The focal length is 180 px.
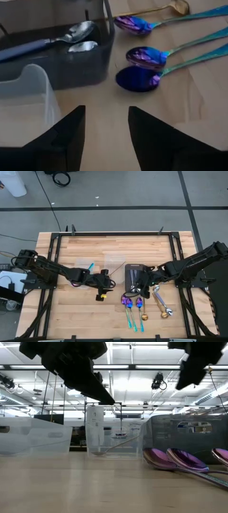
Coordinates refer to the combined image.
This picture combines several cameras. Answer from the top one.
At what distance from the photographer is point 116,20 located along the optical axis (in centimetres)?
26.1

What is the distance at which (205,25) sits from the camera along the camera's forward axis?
0.961ft

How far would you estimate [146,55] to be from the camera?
237 millimetres

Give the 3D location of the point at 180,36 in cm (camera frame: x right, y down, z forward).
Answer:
(10.2, -7.5, 28.1)

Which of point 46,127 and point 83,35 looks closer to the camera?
point 46,127

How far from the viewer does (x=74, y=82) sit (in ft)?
0.732

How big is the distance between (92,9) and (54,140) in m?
0.250

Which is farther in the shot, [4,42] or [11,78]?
[4,42]

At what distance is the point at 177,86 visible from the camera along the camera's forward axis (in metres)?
0.241

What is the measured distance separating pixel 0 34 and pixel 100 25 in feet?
0.559

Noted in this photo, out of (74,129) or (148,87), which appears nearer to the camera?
(74,129)

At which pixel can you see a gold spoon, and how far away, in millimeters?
(179, 6), 299 millimeters

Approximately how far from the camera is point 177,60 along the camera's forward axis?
261 millimetres

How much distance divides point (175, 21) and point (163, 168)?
10.96 inches

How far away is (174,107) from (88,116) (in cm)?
10.9

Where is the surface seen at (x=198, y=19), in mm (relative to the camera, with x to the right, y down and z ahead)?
(136, -107, 299)

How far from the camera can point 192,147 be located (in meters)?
0.062

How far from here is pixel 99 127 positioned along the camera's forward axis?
0.213m
